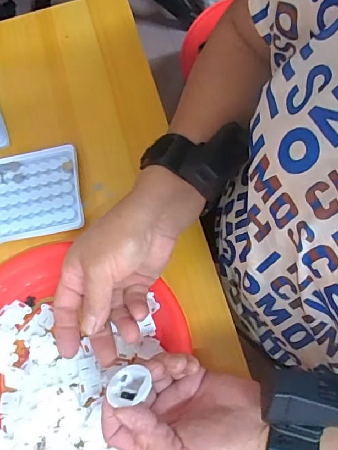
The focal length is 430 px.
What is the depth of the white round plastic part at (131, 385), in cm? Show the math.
Opposite edges: (105, 386), (152, 386)
True size ≈ 3.5 cm
Size in the image = 152 - 105 = 47 px
Distance from the camera = focal length × true size / size in the image = 430 × 3.5 / 47 = 32.0 cm
